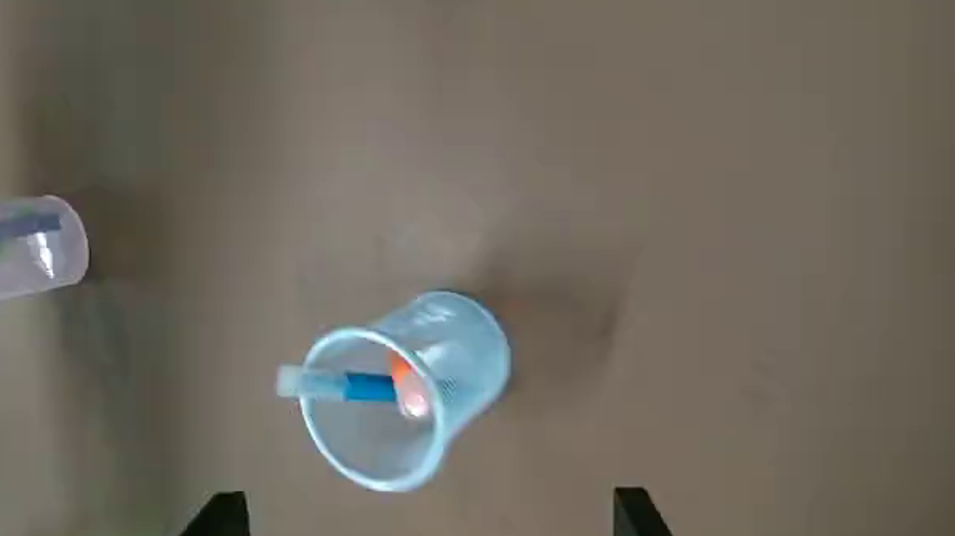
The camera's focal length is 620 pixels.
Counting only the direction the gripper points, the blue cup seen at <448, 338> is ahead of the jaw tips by 0.182 m.
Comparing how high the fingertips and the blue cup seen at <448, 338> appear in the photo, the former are lower.
